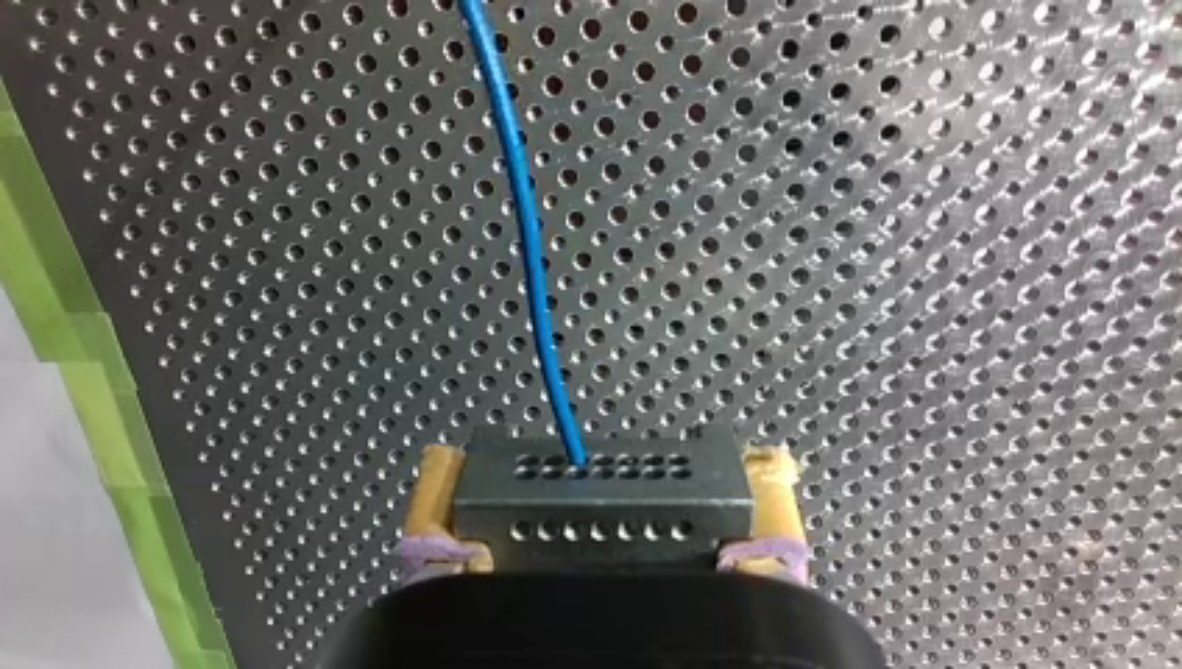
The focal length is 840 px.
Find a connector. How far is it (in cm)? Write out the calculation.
Position in the image: (600, 511)
Endpoints: (452, 500), (748, 497)
Span in pixels = √((748 − 452)² + (500 − 497)²) = 296 px
Real span ≈ 3.9 cm
Distance from the camera = focal length × real span ÷ span in pixels = 840 × 3.9 ÷ 296 = 11.1 cm
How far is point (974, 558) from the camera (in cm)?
44.8
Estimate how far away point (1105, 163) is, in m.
0.354
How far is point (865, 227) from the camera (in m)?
0.377
